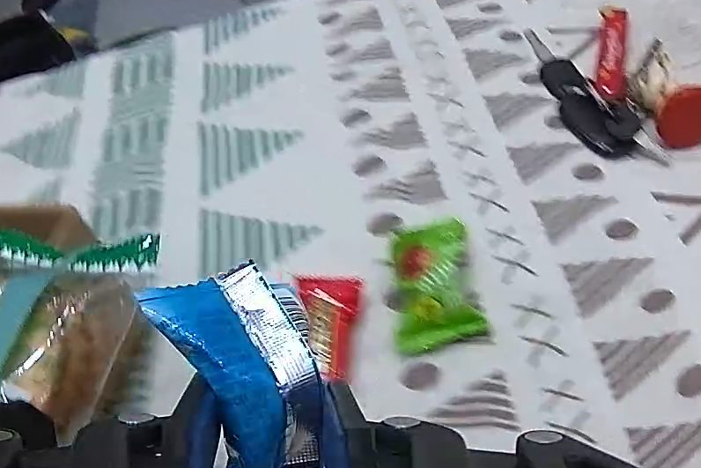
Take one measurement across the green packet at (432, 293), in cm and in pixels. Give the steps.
True size ≈ 6.2 cm
Edges: (416, 226), (445, 346)
Size in pixels = √((445 − 416)² + (346 − 226)²) = 123 px
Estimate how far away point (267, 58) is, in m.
0.509
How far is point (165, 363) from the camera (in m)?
0.344
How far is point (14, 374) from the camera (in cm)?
14.6
